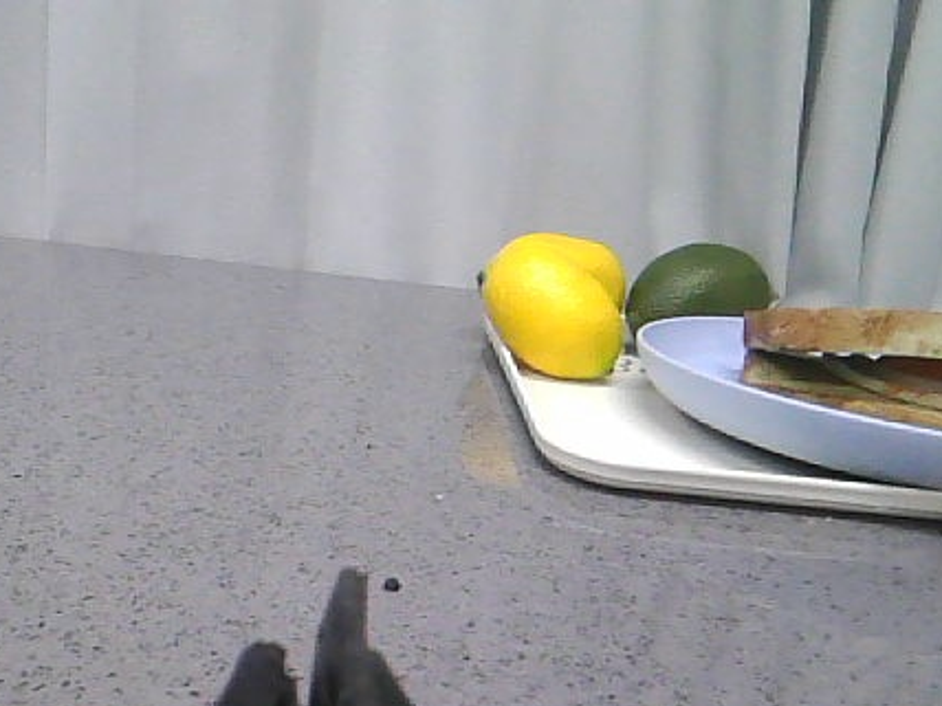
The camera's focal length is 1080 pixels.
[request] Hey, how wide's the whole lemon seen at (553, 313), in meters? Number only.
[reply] 0.055
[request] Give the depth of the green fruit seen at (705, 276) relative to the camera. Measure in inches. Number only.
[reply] 23.7
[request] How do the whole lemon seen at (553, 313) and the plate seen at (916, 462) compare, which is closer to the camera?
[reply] plate
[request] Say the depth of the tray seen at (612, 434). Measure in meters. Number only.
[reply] 0.493
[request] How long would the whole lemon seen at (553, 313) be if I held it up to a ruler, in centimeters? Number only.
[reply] 8.7
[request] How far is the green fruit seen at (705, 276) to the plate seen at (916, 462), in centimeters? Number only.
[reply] 21.0
